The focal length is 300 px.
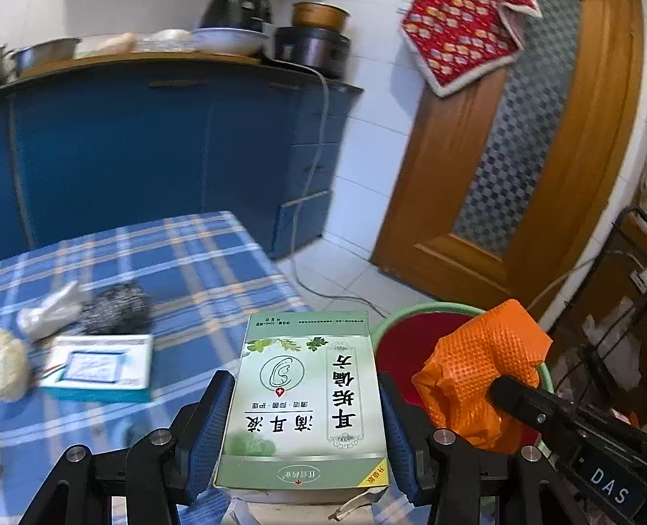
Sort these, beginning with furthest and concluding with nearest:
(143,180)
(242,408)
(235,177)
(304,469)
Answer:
1. (235,177)
2. (143,180)
3. (242,408)
4. (304,469)

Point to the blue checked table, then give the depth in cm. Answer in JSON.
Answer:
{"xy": [194, 262], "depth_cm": 31.3}

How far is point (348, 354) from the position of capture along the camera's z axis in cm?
11.8

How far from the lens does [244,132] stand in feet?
2.630

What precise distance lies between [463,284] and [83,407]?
135.2cm

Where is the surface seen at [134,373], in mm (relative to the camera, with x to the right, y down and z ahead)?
(-128, 72, 167)

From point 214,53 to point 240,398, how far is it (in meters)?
0.824

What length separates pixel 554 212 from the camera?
94.8cm

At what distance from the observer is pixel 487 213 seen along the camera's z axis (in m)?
1.102

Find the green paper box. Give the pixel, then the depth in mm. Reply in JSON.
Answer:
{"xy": [308, 400], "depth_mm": 99}

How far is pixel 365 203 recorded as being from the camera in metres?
1.412

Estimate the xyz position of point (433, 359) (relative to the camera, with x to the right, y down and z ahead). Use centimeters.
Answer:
(6.2, 5.3, 15.6)

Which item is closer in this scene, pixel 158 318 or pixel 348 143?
pixel 158 318

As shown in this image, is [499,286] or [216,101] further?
[499,286]

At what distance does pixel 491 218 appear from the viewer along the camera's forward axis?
110.4 centimetres

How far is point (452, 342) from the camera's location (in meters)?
0.159

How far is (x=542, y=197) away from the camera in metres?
0.956

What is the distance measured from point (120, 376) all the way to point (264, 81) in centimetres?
84.3

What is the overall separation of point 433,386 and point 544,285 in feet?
4.162
